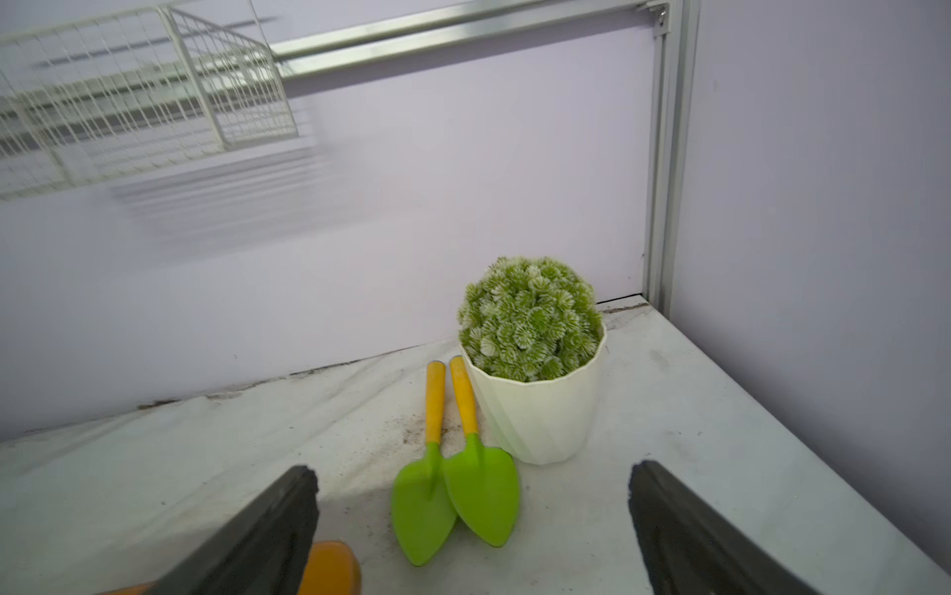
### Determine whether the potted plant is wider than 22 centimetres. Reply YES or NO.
NO

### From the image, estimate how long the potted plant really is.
18.6 centimetres

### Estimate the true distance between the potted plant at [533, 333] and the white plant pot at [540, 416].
6.6 centimetres

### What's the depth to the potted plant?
27.5 centimetres

